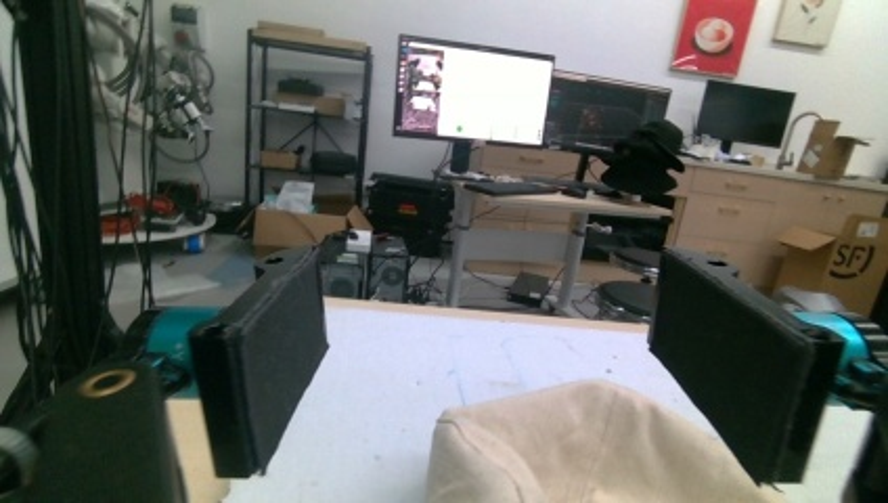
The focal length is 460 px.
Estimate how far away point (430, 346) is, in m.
0.42
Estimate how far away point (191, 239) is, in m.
2.62
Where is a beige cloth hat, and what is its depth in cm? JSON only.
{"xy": [585, 445], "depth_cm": 25.4}
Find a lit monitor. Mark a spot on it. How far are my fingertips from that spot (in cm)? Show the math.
Where the fingertips would meet: at (483, 281), depth ≈ 11.4 cm
Lit monitor: at (474, 89), depth ≈ 181.8 cm
Ahead = object depth − fingertip depth = 181.8 − 11.4 = 170.4 cm
Right of the fingertips ≈ 11.0 cm
Down from the fingertips ≈ -65.8 cm
Distance = √(ahead² + right² + down²) = √(170.4² + 11.0² + (-65.8)²) = 183.0 cm
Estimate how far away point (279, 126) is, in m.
3.25
